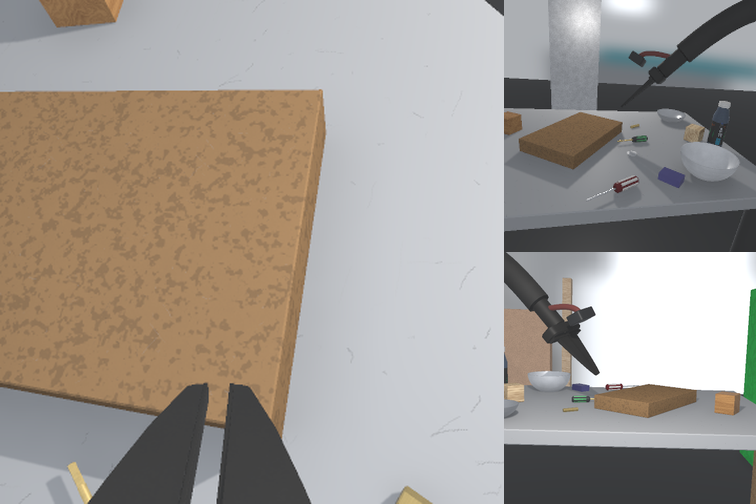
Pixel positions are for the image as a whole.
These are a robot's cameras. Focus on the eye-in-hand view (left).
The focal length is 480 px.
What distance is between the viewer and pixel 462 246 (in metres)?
0.212

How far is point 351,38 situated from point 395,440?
216 mm

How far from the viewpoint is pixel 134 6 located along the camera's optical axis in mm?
329

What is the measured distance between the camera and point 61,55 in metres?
0.322

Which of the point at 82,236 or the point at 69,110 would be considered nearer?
the point at 82,236

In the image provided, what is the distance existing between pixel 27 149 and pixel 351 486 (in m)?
0.216

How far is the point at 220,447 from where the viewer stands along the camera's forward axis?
196 mm

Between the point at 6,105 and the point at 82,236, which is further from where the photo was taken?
the point at 6,105

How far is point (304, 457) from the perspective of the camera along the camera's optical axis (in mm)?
188

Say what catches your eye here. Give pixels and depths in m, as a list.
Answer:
- box [113,241]: 0.208 m

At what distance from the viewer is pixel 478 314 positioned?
0.651ft

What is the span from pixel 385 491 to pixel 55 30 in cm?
34.5

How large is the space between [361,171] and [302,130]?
0.138ft

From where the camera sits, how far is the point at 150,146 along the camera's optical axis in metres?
0.228

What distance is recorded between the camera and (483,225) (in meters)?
0.214

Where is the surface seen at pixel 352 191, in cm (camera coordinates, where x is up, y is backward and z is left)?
(3.0, -23.4, -4.9)

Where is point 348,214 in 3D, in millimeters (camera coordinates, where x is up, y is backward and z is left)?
(18, -229, -46)
